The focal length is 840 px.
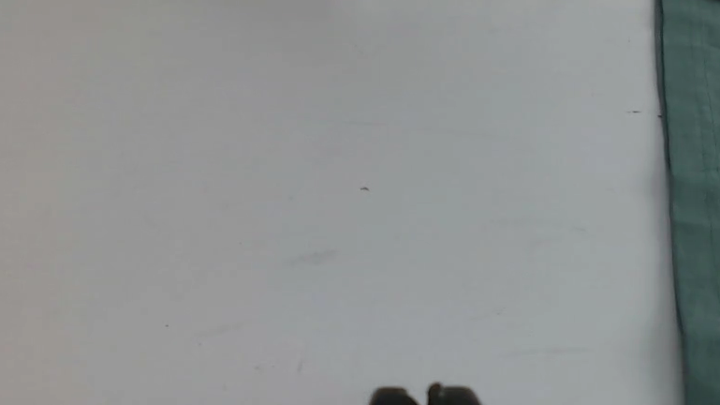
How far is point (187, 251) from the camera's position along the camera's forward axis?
34.9cm

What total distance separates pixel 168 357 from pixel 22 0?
33.7 cm

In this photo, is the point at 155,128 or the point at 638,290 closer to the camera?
the point at 638,290

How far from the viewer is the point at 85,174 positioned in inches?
15.59

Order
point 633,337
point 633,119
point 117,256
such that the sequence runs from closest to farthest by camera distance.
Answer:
point 633,337 < point 117,256 < point 633,119

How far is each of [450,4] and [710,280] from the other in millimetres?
266

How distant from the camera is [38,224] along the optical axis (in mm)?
368

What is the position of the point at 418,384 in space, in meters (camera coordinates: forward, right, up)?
(0.286, 0.020, -0.062)

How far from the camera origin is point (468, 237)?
0.347 metres

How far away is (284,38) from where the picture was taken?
0.495 metres

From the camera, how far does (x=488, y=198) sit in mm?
367

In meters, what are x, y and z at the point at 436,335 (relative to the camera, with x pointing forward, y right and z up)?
(0.304, 0.028, -0.048)

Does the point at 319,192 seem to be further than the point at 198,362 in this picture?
Yes

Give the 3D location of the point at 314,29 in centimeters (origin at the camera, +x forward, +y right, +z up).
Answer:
(50.2, -2.7, 10.1)

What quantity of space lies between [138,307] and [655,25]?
1.099 feet

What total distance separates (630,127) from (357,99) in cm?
13.7

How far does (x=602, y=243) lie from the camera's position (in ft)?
1.113

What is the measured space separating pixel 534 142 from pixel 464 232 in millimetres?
76

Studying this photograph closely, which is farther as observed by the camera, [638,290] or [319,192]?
[319,192]

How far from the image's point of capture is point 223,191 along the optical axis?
14.97 inches

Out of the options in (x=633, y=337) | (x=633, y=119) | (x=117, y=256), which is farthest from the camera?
(x=633, y=119)

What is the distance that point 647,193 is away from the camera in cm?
36.4

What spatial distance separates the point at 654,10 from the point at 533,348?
0.289 meters
